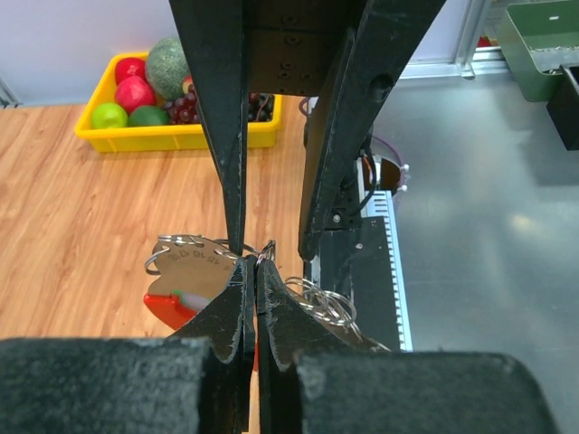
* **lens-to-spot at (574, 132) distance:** 0.619 m
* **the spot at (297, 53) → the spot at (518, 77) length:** 0.734 m
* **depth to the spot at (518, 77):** 0.733 m
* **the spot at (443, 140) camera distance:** 0.676 m
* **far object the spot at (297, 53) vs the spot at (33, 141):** the spot at (33, 141)
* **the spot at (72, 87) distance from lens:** 0.873 m
